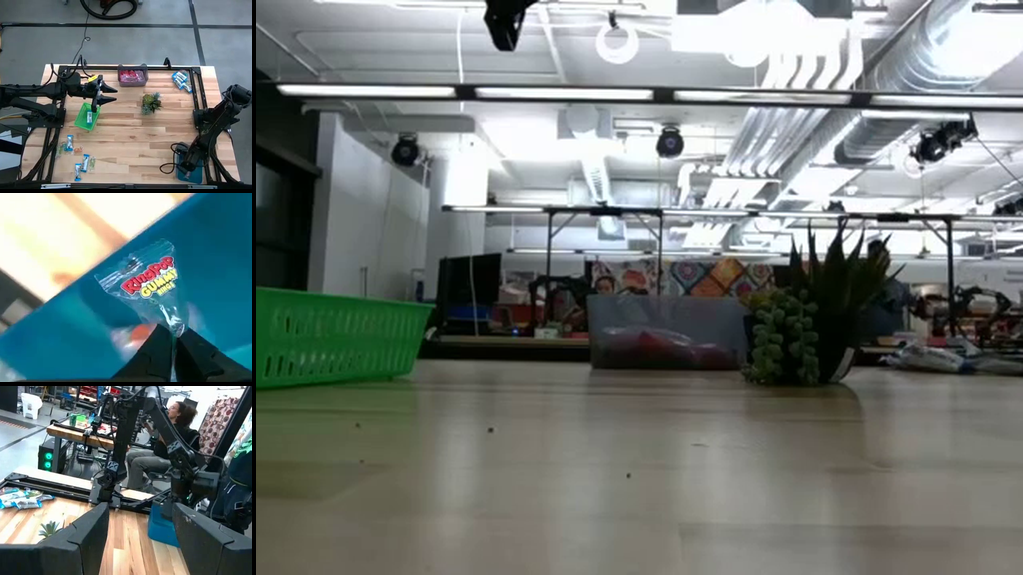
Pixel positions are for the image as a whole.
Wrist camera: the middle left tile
Estimate depth: point (50, 246).
=> 161mm
Range to point (212, 275)?
=> 132mm
How long would a straight line from point (240, 257) to point (235, 351) be?
=> 75mm
Where along the depth axis is point (193, 310), counting from the camera?
=> 149mm
Depth-wise, how much farther is point (235, 351) than point (241, 265)?
=> 33mm
distance point (212, 275) and point (241, 265)
=> 17mm
Let me know the depth of point (240, 257).
=> 121mm
Let me know whether point (102, 216) is farther from the camera than 200mm.
=> nope
